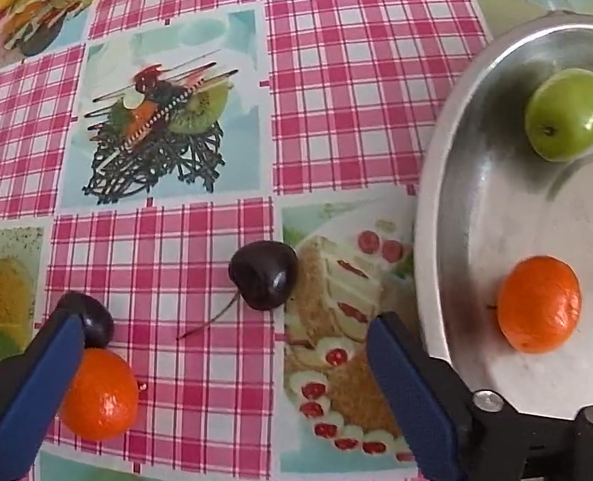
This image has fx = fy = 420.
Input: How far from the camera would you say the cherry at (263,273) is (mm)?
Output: About 162 mm.
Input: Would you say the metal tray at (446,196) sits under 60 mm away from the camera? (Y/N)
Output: N.
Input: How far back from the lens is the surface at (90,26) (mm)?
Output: About 239 mm.
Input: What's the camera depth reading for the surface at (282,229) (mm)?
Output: About 184 mm.
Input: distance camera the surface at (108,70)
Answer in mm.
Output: About 226 mm.
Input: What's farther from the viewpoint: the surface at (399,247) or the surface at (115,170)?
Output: The surface at (115,170).
